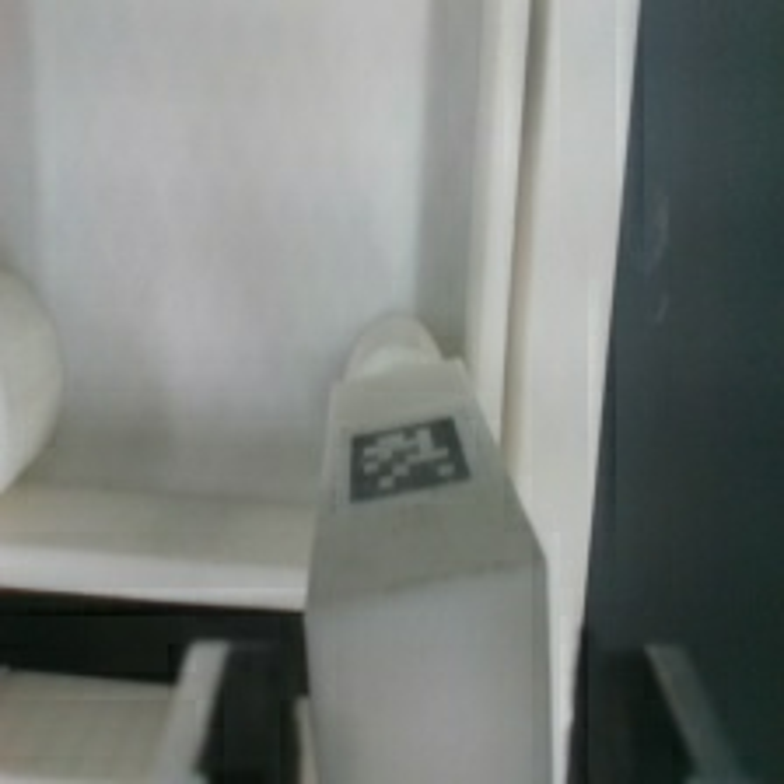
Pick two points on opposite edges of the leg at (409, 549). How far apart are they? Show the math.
Actual span ≈ 2.8 cm
Edges: (313, 549), (537, 549)
Span in pixels = 537 - 313 = 224 px
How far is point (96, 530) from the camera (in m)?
0.144
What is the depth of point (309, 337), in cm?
16.0
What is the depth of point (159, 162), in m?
0.153
